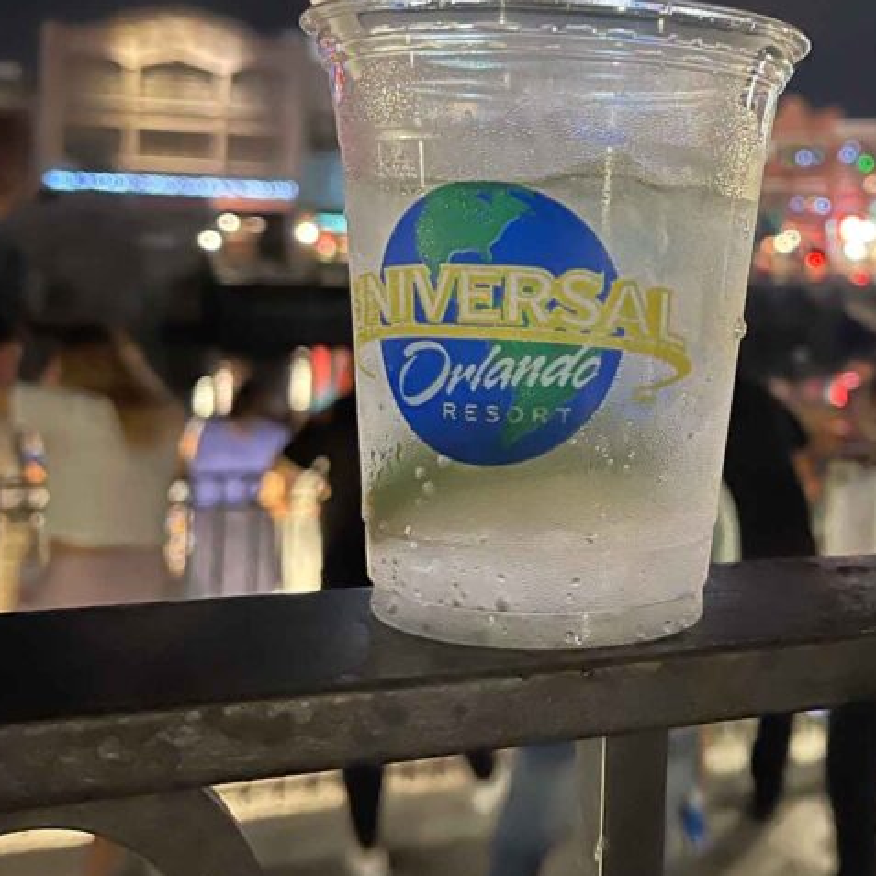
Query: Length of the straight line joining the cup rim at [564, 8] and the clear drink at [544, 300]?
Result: From the cup rim at [564, 8] to the clear drink at [544, 300] it is 5.7 centimeters.
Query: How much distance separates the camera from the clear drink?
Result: Relative to the camera, the clear drink sits at a depth of 34.7 centimeters.
